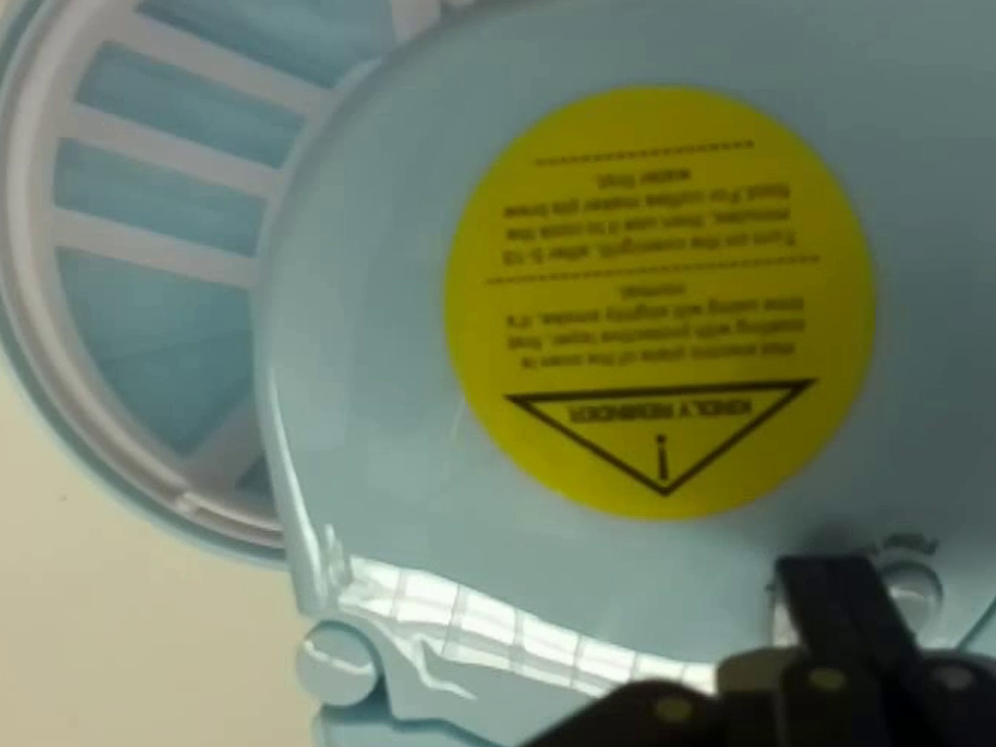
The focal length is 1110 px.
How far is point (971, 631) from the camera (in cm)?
17.4
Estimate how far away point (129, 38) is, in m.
0.19
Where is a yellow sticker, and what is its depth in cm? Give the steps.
Location: (660, 263)
Endpoints: (659, 88), (659, 518)
Size in the image = 518 - 88 = 430 px
True size ≈ 6.3 cm
Distance from the camera = focal length * true size / size in the image = 1110 * 6.3 / 430 = 16.3 cm
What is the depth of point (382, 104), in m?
0.16
